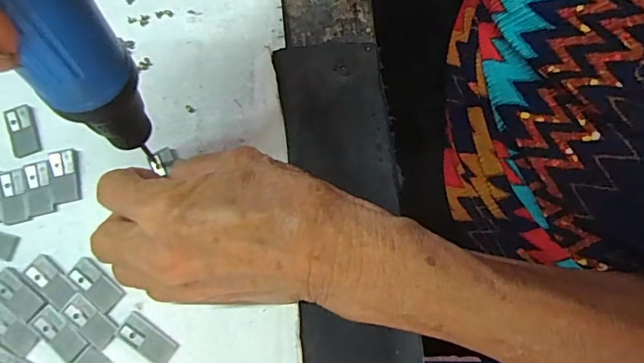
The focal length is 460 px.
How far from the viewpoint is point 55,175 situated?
243mm

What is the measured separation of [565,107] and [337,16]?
0.440 ft

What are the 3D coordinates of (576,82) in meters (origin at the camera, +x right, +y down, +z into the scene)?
(0.123, -0.048, 0.224)

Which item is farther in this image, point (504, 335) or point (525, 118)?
point (525, 118)

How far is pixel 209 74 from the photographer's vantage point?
26.0cm

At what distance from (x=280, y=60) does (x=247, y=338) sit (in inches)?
5.61

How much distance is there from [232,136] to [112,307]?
10.3 cm

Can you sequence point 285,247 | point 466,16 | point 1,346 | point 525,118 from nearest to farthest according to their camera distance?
point 285,247 → point 1,346 → point 525,118 → point 466,16

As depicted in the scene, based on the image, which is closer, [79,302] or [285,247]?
[285,247]

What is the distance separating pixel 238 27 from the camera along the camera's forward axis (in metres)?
0.261

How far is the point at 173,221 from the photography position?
0.547 feet

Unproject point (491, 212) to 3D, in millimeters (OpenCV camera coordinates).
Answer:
(113, 21, 308)

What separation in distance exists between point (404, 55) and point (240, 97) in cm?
16.3

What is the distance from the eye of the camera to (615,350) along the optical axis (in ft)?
0.600

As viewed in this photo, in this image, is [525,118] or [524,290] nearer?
[524,290]

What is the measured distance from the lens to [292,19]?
0.269 meters

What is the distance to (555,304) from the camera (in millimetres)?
184

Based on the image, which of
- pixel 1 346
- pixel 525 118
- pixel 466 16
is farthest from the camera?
pixel 466 16

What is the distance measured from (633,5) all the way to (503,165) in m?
0.109

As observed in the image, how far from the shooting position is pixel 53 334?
22.1 centimetres

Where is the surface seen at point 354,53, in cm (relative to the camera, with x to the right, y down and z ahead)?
(1.8, -6.9, 25.0)

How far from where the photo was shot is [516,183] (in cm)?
28.0
